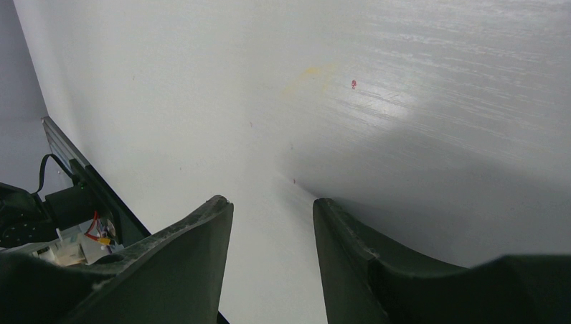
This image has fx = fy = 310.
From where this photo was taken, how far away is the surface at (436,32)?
3.8 inches.
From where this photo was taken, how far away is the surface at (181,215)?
11.2 inches.
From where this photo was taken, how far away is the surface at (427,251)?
4.8 inches.
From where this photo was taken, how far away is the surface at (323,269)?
4.9 inches.
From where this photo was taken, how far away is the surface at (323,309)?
7.1 inches.
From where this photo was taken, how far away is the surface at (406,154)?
4.6 inches.
